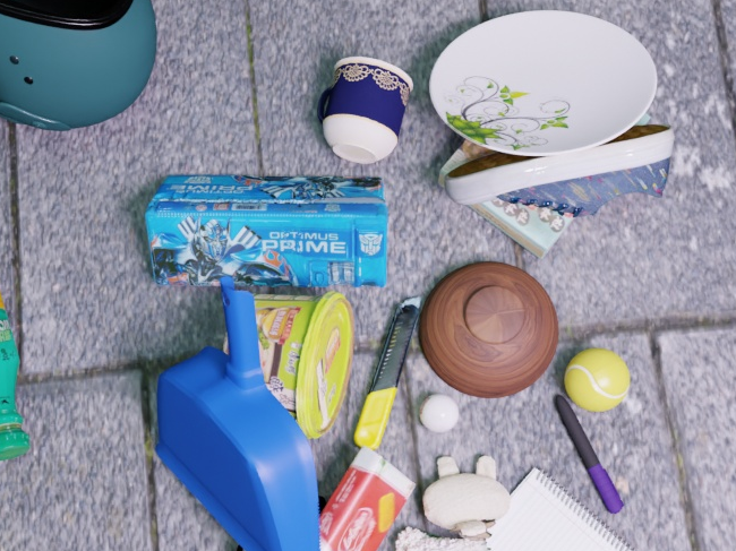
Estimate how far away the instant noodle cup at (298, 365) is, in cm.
102.3
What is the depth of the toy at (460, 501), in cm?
103.5
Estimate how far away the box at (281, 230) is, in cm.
110.3
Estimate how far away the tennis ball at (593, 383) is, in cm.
105.7
